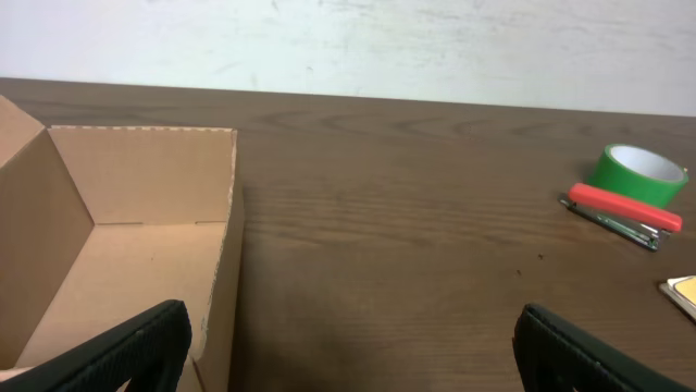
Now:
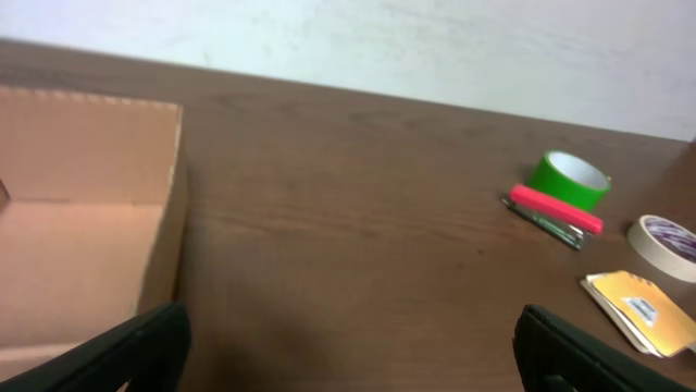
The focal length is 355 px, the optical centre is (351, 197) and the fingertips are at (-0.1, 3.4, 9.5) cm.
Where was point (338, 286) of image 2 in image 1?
[392, 296]
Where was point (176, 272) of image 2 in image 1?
[238, 287]
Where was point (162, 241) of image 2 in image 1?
[225, 258]
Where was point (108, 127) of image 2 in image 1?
[172, 155]
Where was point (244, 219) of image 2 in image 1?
[296, 233]
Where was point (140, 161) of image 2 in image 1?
[201, 184]
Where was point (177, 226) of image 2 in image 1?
[237, 243]
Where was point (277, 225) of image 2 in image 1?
[329, 238]
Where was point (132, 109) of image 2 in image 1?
[192, 136]
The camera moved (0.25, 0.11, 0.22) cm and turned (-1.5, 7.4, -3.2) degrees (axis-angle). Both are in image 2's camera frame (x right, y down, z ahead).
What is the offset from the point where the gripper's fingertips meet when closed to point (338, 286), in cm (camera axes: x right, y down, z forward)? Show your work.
Match in image 1: (392, 296)
Lens distortion: small
With the camera's turn undone = (392, 296) rotated by (1.5, -7.4, 3.2) degrees = (341, 286)
Shift in x = 341 − 338 = 3 px, too small to triangulate
Depth ≈ 29.4 cm
Right of the camera ≈ -1.0 cm
Down from the camera ≈ 7.5 cm
From the fingertips = (right, down, depth) − fingertips = (-1.0, 7.5, 29.4) − (-0.1, 3.4, 9.5) = (-0.9, 4.1, 19.9) cm
Would closing now pinch that exact spot? no
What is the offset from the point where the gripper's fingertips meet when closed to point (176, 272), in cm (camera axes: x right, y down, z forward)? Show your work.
Match in image 1: (238, 287)
Lens distortion: small
With the camera's turn undone = (238, 287) rotated by (1.5, -7.4, 3.2) degrees = (181, 274)
Shift in x = 181 − 176 = 5 px, too small to triangulate
Depth ≈ 26.2 cm
Right of the camera = (x − centre x) × depth ÷ focal length = (176 − 351) × 26.2 ÷ 355 = -12.9 cm
Down from the camera = (y − centre y) × depth ÷ focal length = (272 − 197) × 26.2 ÷ 355 = 5.5 cm
From the fingertips = (right, down, depth) − fingertips = (-12.9, 5.5, 26.2) − (-0.1, 3.4, 9.5) = (-12.8, 2.1, 16.7) cm
Would closing now pinch that exact spot? no
